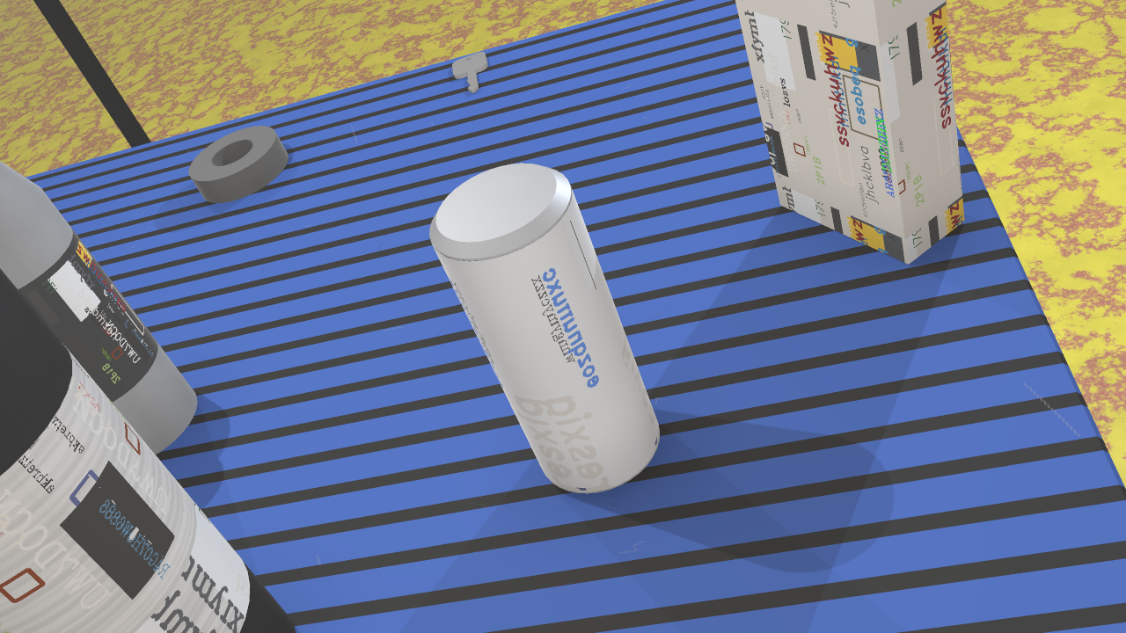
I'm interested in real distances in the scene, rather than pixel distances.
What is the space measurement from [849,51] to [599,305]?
0.151m

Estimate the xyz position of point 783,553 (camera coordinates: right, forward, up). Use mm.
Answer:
(81, 387, -87)

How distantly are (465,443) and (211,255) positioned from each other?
0.293m

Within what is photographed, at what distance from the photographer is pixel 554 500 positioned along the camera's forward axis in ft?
1.444

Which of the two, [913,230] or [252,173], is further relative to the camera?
[252,173]

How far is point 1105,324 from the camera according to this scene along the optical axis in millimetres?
1369

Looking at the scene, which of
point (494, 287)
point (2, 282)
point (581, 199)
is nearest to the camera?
point (2, 282)

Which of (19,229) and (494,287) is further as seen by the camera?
(19,229)

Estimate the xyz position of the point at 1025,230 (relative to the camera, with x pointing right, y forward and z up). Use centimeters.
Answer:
(67.4, 154.3, 12.5)

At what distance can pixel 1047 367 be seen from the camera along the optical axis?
41.3cm

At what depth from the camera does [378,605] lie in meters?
0.427

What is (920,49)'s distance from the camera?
425 mm

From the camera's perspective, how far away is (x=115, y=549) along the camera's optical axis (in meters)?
0.335

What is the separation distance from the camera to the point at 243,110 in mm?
2777

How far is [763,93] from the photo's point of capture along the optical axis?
49.5 cm

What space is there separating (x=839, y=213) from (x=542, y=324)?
0.640 feet

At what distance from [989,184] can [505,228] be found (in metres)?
1.468
